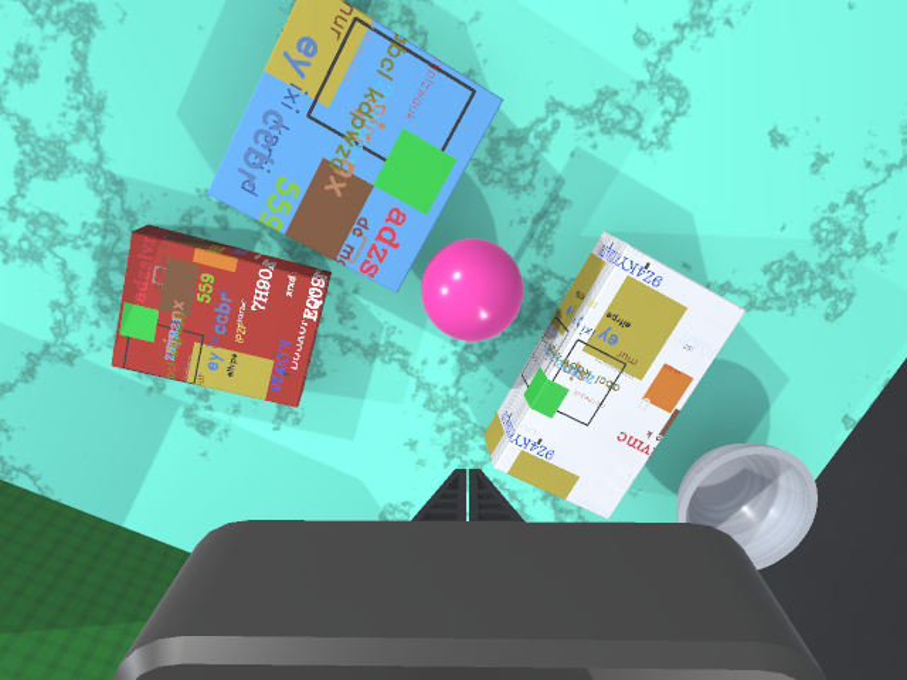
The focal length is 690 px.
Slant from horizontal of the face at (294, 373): 0 degrees
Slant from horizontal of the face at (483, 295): 10 degrees
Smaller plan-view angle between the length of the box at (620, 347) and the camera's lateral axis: 62 degrees
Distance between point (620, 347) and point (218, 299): 9 inches
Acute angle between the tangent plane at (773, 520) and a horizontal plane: 62 degrees
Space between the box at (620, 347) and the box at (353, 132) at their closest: 4 inches
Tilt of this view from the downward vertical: 18 degrees
